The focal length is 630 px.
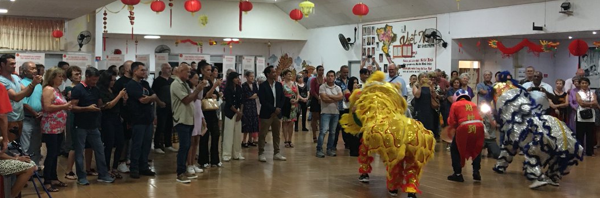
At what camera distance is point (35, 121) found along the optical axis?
22.6 ft

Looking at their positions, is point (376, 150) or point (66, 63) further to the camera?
point (66, 63)

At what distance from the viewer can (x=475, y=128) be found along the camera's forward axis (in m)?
7.41

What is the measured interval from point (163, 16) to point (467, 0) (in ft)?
31.4

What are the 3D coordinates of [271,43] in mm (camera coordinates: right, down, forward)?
(-1086, -2141, 24290)

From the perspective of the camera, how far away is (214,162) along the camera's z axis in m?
8.76

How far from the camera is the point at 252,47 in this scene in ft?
79.1

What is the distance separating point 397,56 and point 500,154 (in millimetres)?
9784

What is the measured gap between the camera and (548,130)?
285 inches

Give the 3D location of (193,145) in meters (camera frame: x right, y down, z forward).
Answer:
(-1.38, 0.60, 8.18)

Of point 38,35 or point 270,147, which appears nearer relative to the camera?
point 270,147

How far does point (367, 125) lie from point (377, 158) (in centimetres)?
306

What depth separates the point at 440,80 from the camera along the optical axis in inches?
479

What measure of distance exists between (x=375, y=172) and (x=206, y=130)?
92.3 inches

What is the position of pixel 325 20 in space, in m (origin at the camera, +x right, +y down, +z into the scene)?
(0.85, -2.62, 21.01)

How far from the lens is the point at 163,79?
8.35 metres

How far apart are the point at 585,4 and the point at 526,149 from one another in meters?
6.97

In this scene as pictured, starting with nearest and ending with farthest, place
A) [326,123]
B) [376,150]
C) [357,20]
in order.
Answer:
[376,150], [326,123], [357,20]

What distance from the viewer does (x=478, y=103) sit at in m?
11.4

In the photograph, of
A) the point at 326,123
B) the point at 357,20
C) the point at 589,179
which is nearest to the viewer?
the point at 589,179

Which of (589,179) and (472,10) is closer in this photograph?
(589,179)

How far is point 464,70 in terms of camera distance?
55.6 ft

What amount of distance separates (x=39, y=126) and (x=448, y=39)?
11.8 metres
